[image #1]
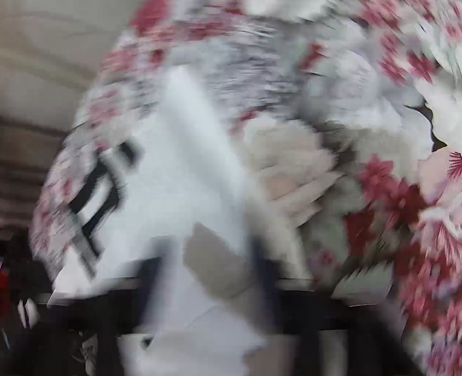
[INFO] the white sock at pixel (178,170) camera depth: 0.162 meters.
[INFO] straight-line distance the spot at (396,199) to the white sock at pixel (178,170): 0.142 meters.
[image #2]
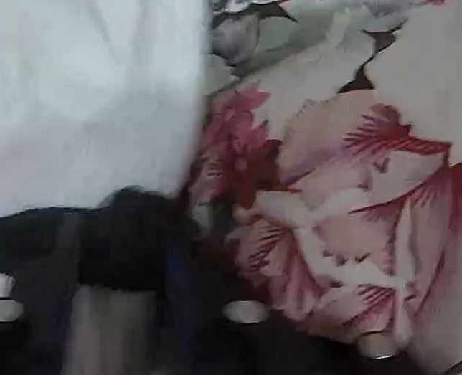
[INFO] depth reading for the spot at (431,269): 0.084 meters.
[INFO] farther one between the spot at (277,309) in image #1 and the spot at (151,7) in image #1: The spot at (151,7) in image #1.
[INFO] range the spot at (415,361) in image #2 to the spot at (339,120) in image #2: 0.058 meters.
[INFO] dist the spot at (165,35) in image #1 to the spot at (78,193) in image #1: 0.246 meters.
